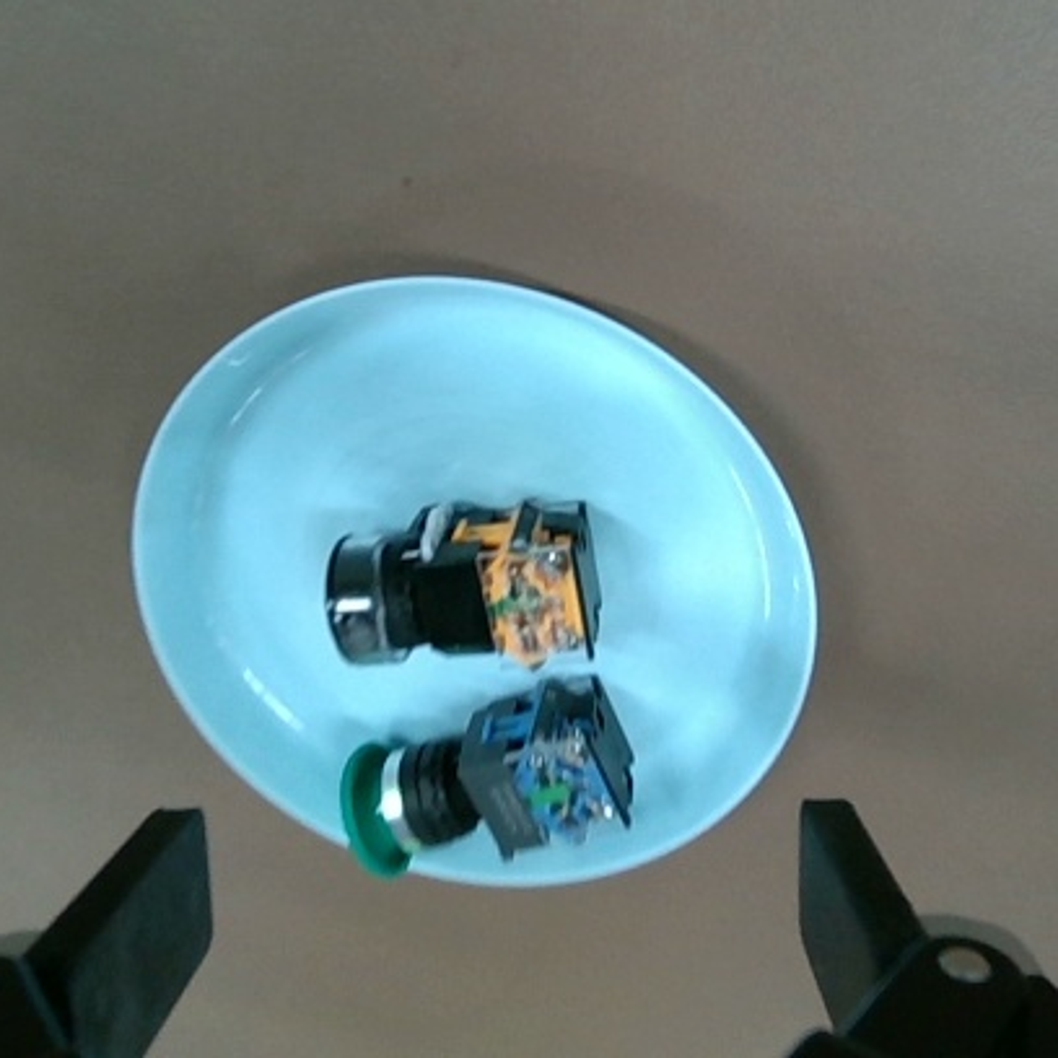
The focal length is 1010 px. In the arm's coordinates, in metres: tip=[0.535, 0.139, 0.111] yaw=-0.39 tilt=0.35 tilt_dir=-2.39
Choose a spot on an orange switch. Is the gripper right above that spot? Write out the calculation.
Orange switch: pixel (501, 584)
Where the gripper would land: (589, 542)
Offset right in the image: about -0.020 m
Offset up in the image: about -0.008 m
Image right, in the arm's axes = (cos(yaw), sin(yaw)) = (cos(-0.39), sin(-0.39)) = (0.925, -0.380)
Image up, in the arm's axes = (-sin(yaw), cos(yaw)) = (0.380, 0.925)
Move = offset right * image right + offset up * image up = -0.020 * (0.925, -0.380) + (-0.008) * (0.380, 0.925) = (-0.022, 0.000) m
New position = tip + move = (0.535, 0.139) + (-0.022, 0.000) = (0.513, 0.139) m
Distance to move = sqrt((-0.022)^2 + 0.000^2) = 0.022 m
Lined up (within 0.02 m)? 0.022 >= 0.02, so no
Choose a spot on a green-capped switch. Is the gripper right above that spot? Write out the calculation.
Green-capped switch: pixel (501, 774)
Where the gripper would land: (589, 542)
Offset right in the image: about -0.022 m
Offset up in the image: about -0.067 m
Image right, in the arm's axes = (cos(yaw), sin(yaw)) = (cos(-0.39), sin(-0.39)) = (0.925, -0.380)
Image up, in the arm's axes = (-sin(yaw), cos(yaw)) = (0.380, 0.925)
Move = offset right * image right + offset up * image up = -0.022 * (0.925, -0.380) + (-0.067) * (0.380, 0.925) = (-0.046, -0.054) m
New position = tip + move = (0.535, 0.139) + (-0.046, -0.054) = (0.489, 0.085) m
Distance to move = sqrt((-0.046)^2 + (-0.054)^2) = 0.071 m
Lined up (within 0.02 m)? 0.071 >= 0.02, so no
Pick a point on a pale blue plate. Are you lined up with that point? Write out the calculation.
Pale blue plate: pixel (252, 436)
Where the gripper would land: (589, 542)
Offset right in the image: about -0.094 m
Offset up in the image: about 0.018 m
Image right, in the arm's axes = (cos(yaw), sin(yaw)) = (cos(-0.39), sin(-0.39)) = (0.925, -0.380)
Image up, in the arm's axes = (-sin(yaw), cos(yaw)) = (0.380, 0.925)
Move = offset right * image right + offset up * image up = -0.094 * (0.925, -0.380) + 0.018 * (0.380, 0.925) = (-0.080, 0.052) m
New position = tip + move = (0.535, 0.139) + (-0.080, 0.052) = (0.455, 0.191) m
Distance to move = sqrt((-0.080)^2 + 0.052^2) = 0.095 m
Lined up (within 0.02 m)? 0.095 >= 0.02, so no
